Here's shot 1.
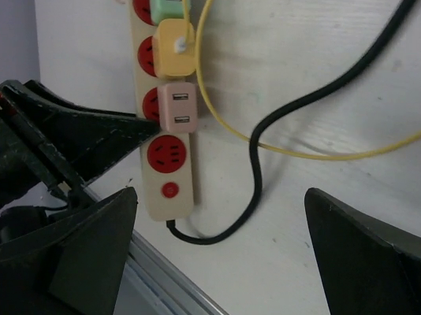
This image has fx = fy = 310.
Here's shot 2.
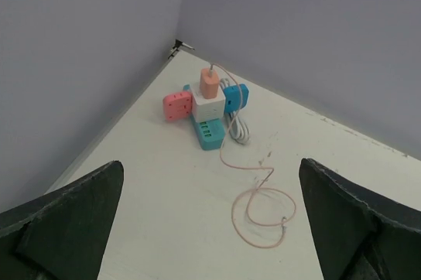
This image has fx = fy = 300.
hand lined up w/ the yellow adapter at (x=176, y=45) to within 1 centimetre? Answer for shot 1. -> No
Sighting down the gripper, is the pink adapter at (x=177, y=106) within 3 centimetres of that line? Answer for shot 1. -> No
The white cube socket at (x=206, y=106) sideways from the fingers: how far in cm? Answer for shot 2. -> It's 3.1 centimetres left.
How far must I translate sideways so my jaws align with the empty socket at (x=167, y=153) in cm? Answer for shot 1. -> 5.1 centimetres left or so.
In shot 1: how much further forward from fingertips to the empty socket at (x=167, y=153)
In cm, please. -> It's 10.8 centimetres.
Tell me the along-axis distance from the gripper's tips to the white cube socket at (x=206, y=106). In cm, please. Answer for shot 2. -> 32.1 centimetres forward.
